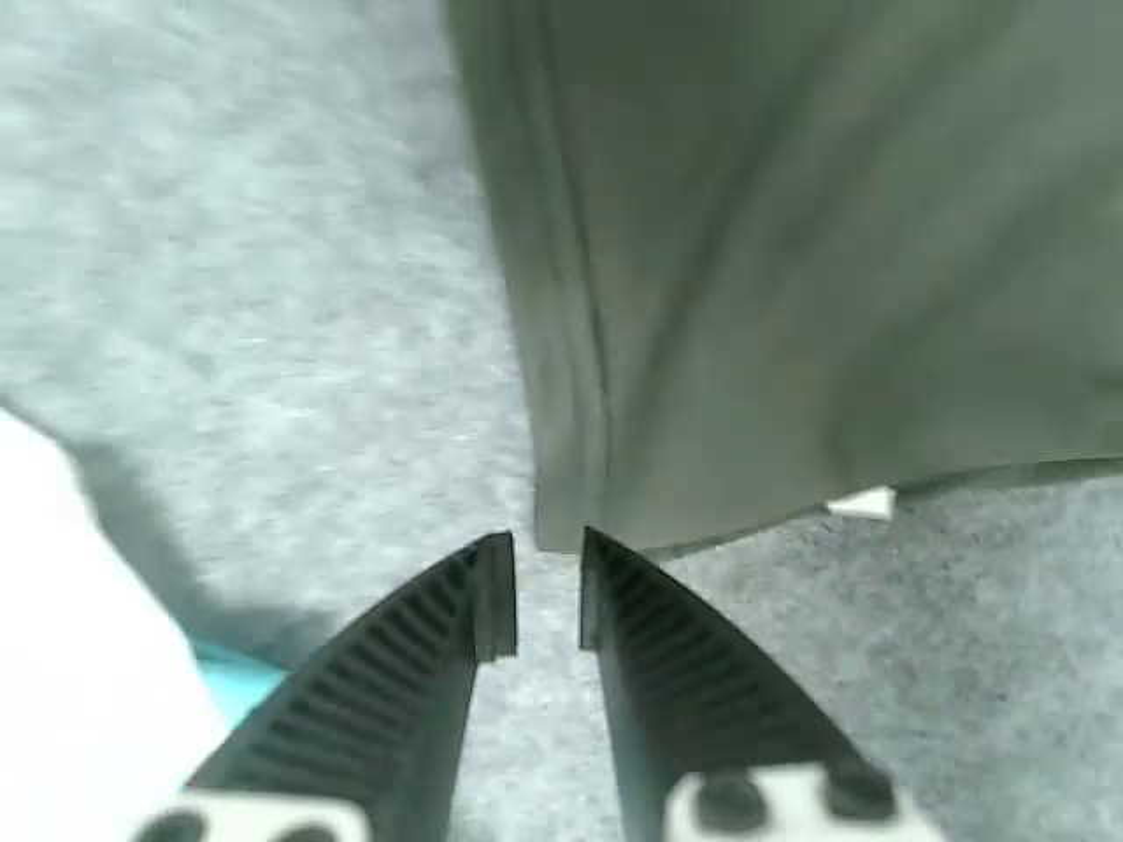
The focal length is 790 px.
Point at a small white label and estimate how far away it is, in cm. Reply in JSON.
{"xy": [858, 506], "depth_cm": 19.7}
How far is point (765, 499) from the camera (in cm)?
19.7
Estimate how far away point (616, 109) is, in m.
0.163
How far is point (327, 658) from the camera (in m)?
0.100
